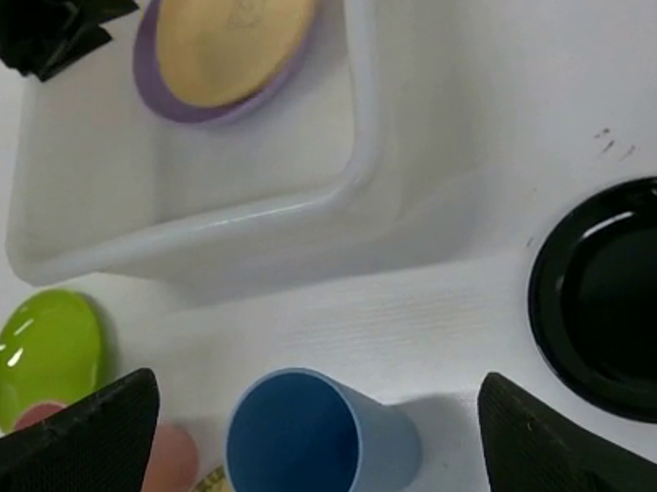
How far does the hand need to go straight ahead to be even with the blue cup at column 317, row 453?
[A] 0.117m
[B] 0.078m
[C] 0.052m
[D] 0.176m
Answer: A
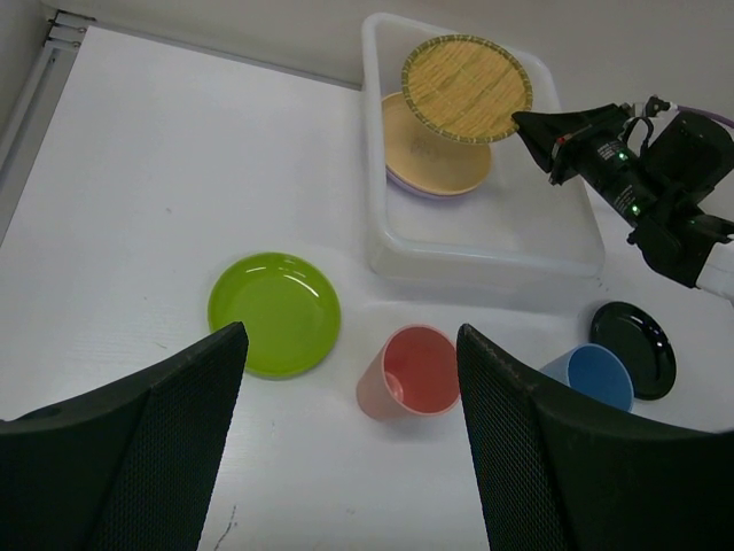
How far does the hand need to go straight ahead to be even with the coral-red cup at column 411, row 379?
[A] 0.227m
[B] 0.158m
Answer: B
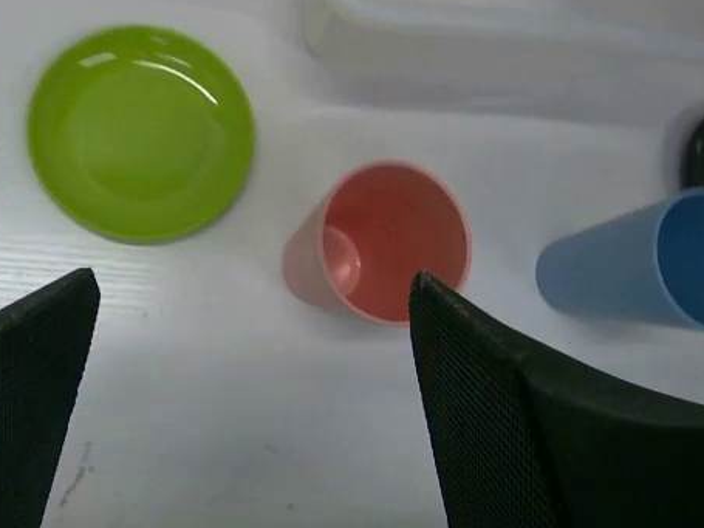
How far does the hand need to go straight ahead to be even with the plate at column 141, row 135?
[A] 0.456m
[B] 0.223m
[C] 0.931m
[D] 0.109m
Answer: B
